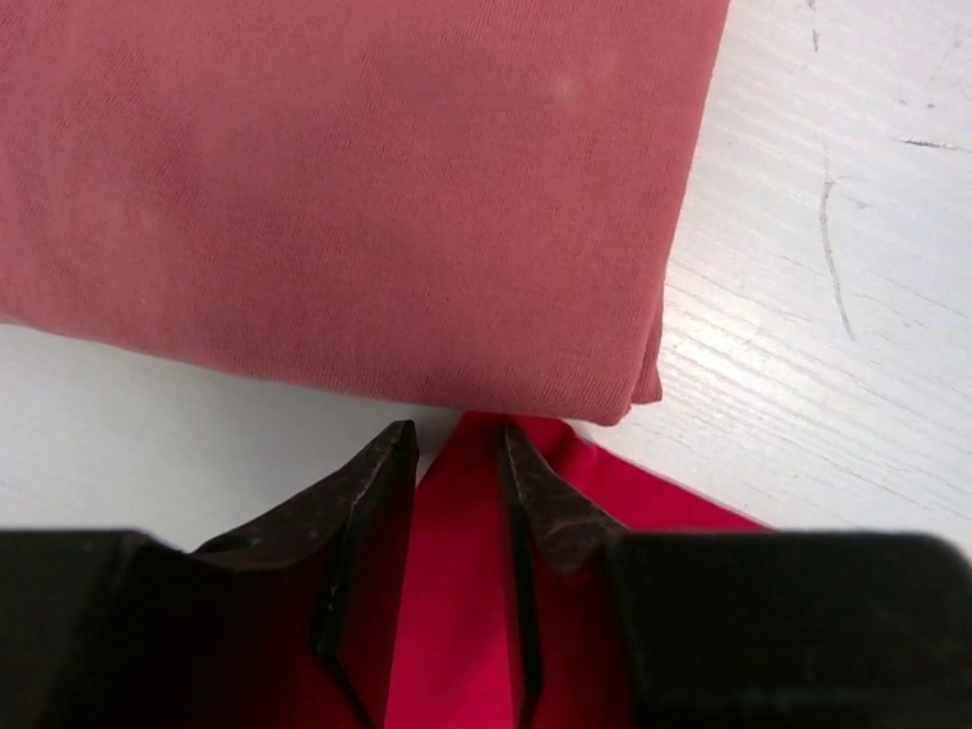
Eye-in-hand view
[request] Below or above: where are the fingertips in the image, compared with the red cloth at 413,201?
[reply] below
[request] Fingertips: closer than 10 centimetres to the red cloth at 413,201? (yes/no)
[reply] yes
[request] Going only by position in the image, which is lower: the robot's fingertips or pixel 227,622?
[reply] pixel 227,622
